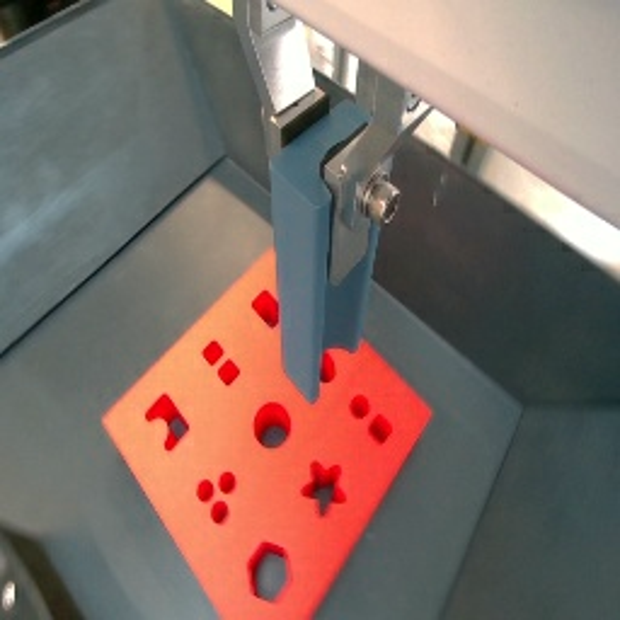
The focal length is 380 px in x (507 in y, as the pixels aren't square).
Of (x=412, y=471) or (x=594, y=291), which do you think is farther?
(x=412, y=471)

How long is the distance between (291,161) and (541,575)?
13.51 inches

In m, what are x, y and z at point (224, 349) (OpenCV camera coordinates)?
(-0.083, 0.032, 0.397)

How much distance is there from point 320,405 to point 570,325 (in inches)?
9.76

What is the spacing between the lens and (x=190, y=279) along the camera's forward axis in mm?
492

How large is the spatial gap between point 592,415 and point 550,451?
48 mm

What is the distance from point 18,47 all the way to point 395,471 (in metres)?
0.551

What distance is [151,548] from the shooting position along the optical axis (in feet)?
1.189

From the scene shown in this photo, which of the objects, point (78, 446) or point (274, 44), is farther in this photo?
point (78, 446)

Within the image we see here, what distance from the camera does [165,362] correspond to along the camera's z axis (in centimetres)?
38.9

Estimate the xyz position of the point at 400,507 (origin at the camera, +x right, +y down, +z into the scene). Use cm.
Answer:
(10.0, 15.2, 38.5)

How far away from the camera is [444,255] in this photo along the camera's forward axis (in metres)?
0.421

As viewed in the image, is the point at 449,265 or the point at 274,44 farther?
the point at 449,265

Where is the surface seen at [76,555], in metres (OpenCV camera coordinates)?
(-0.217, 0.177, 0.358)

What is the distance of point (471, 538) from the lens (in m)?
0.374

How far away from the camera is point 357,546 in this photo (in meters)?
0.369

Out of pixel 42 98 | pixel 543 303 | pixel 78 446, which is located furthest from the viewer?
pixel 42 98

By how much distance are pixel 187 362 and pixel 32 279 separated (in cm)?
22.6

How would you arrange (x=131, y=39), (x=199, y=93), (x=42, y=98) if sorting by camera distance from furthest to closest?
(x=199, y=93) > (x=131, y=39) > (x=42, y=98)

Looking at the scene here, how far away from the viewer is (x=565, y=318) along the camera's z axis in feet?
1.187

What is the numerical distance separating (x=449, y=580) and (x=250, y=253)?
14.31 inches

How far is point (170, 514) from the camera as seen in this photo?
1.080ft

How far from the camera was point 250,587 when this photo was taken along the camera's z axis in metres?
0.309
